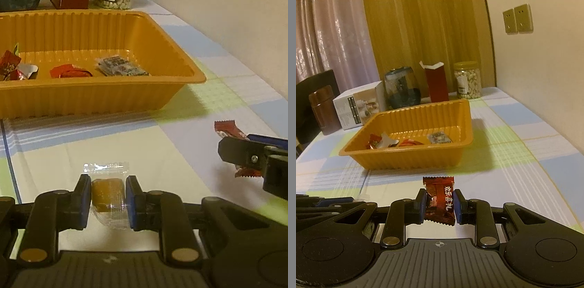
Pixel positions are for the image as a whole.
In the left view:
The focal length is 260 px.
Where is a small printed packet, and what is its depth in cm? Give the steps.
Location: (121, 67)
Edge pixels: (97, 65), (139, 65)
Size in pixels = 139 - 97 = 42 px
Actual size ≈ 5.9 cm
Distance = focal length × actual size / size in pixels = 260 × 5.9 / 42 = 36.5 cm
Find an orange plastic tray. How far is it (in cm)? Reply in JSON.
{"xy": [78, 101], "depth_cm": 28.2}
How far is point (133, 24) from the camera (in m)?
0.43
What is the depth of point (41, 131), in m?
0.28
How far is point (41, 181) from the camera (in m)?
0.23
